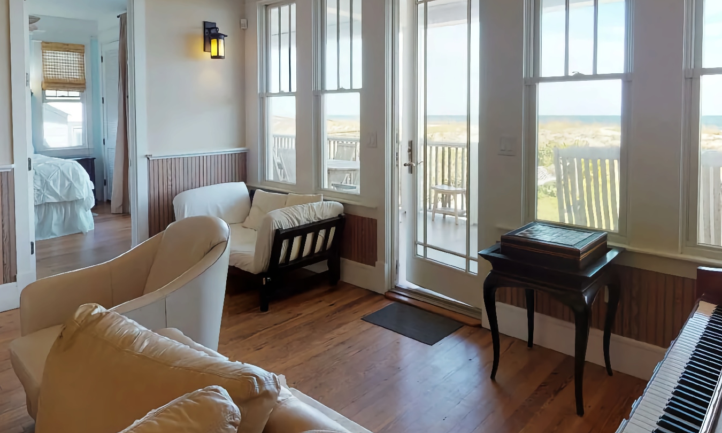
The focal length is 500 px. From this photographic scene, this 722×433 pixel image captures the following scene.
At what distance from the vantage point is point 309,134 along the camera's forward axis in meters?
4.27

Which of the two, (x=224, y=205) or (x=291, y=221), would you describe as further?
(x=224, y=205)

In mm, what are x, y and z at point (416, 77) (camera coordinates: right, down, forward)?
(426, -1044, 3556)

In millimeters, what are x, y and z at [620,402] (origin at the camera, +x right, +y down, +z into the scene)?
(1228, 854, 2348)

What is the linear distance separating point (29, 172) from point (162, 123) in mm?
1027

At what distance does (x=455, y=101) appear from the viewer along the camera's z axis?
3.30 m

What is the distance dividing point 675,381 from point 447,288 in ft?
7.30

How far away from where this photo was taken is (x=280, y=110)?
4673 millimetres

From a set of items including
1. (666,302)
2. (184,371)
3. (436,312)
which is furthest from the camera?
(436,312)

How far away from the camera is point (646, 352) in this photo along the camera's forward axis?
8.16 feet

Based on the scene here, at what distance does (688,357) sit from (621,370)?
1.26 m

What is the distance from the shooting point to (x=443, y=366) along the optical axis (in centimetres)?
279

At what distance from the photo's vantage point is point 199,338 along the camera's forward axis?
2415 millimetres

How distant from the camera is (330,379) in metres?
2.71

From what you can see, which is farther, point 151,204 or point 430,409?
point 151,204

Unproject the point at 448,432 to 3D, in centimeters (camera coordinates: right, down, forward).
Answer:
(40, 91, 227)

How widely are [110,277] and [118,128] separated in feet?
15.5

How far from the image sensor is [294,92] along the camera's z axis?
4.43m

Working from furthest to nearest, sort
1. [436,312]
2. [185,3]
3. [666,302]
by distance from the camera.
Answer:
1. [185,3]
2. [436,312]
3. [666,302]

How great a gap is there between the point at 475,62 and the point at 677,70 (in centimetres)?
125

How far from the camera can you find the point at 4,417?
2572mm

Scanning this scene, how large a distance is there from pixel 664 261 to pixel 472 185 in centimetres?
127

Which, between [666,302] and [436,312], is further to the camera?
[436,312]
